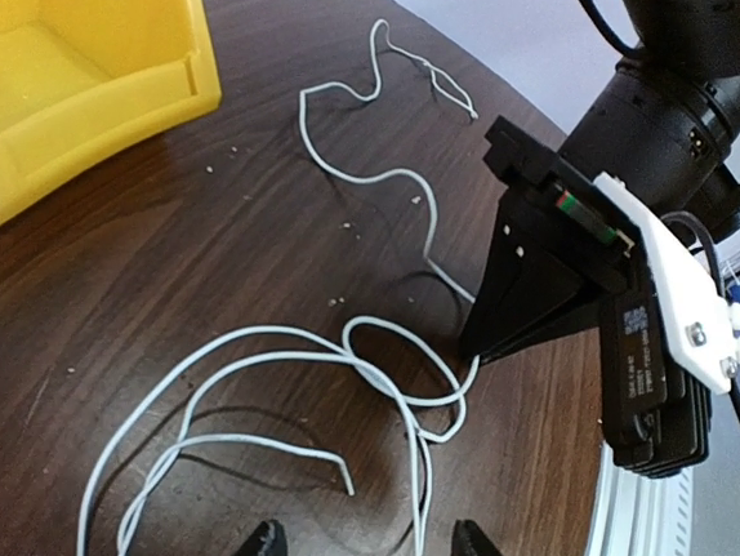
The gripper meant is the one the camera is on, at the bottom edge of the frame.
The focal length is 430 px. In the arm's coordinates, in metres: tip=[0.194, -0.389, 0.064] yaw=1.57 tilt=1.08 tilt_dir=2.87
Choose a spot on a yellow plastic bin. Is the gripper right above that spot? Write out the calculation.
Yellow plastic bin: pixel (57, 80)
Going straight down, the gripper lands at: (297, 549)
Gap right in the image ≈ -0.168 m
Gap up in the image ≈ 0.193 m
Image right, in the arm's axes = (cos(yaw), sin(yaw)) = (cos(1.57), sin(1.57)) = (0.001, 1.000)
Image up, in the arm's axes = (-sin(yaw), cos(yaw)) = (-1.000, 0.001)
Move = gap right * image right + gap up * image up = -0.168 * (0.001, 1.000) + 0.193 * (-1.000, 0.001) = (-0.193, -0.168) m
Target = tip + move = (0.194, -0.389) + (-0.193, -0.168) = (0.001, -0.557) m
Length of the move = sqrt((-0.193)^2 + (-0.168)^2) = 0.256 m
Lined up (within 0.02 m)? 0.256 >= 0.02, so no
